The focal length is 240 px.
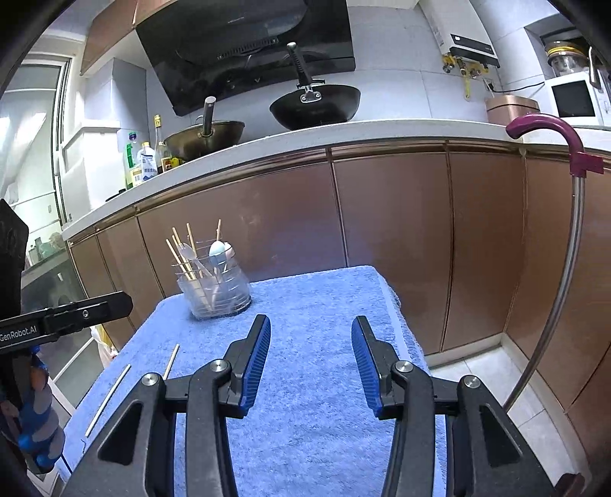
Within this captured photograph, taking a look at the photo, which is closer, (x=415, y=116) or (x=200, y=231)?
(x=200, y=231)

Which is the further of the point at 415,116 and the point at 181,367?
the point at 415,116

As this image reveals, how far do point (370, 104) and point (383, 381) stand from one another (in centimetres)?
114.2

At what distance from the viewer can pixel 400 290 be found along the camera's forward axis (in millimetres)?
597

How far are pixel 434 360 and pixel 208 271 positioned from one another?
76.0 cm

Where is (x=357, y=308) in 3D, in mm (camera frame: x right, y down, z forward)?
(83, 85, 406)

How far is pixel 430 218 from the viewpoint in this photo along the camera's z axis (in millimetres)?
522

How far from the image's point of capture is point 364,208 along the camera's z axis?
1.719 ft

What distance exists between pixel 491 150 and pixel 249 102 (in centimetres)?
100.7

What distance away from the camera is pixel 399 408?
0.06m

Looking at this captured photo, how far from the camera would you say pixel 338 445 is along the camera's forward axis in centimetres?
18.1

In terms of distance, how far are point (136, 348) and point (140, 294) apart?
34.2cm

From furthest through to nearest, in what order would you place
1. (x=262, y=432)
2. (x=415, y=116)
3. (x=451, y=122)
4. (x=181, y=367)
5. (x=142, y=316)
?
(x=415, y=116), (x=142, y=316), (x=451, y=122), (x=181, y=367), (x=262, y=432)

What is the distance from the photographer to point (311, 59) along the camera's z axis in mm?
750

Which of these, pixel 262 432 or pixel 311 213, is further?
pixel 311 213

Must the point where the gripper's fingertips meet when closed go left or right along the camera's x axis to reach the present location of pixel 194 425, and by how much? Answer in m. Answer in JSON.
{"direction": "left", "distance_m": 0.034}

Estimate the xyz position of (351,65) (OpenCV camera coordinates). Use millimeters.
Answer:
(181, -869, 769)

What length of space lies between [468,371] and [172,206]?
1.10m

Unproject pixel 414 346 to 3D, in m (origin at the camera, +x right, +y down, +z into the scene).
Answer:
(0.145, 0.121, 0.290)

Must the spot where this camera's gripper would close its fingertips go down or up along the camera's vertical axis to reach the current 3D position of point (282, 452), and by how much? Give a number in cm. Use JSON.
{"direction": "down", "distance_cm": 16.1}

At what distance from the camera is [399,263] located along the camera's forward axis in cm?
56.9

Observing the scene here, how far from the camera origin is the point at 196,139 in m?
0.66

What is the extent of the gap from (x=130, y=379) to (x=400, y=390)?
45.4 cm

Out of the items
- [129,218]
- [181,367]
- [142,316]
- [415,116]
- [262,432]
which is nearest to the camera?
[262,432]

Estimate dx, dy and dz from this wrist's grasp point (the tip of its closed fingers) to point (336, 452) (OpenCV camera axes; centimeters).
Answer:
(2.4, 15.3, 4.5)

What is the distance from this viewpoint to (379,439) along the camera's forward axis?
178 mm

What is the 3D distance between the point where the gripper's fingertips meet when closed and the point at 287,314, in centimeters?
31.1
